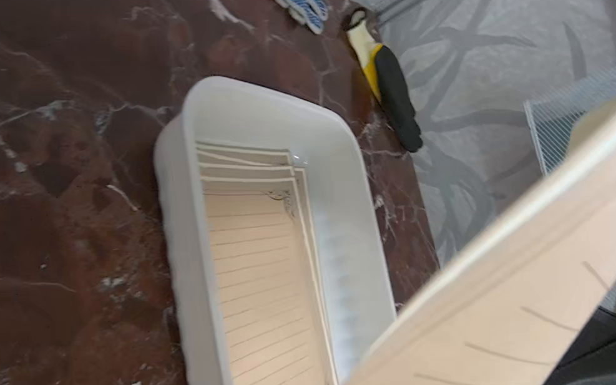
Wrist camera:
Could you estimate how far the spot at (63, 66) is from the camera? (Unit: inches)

12.2 in

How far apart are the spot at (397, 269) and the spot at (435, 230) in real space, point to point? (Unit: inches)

10.2 in

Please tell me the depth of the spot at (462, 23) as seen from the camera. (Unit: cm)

83.7 cm

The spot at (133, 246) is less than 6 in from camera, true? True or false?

False

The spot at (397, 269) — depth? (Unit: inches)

25.7 in

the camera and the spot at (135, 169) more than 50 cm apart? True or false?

False

